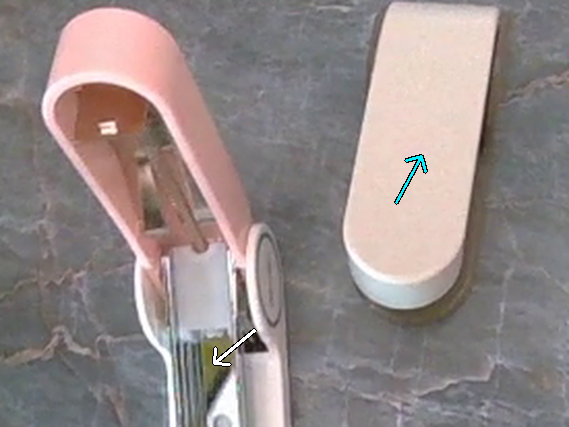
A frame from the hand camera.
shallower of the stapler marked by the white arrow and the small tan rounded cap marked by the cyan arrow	The small tan rounded cap
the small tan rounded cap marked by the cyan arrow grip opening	2 centimetres
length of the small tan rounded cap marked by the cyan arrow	6 centimetres
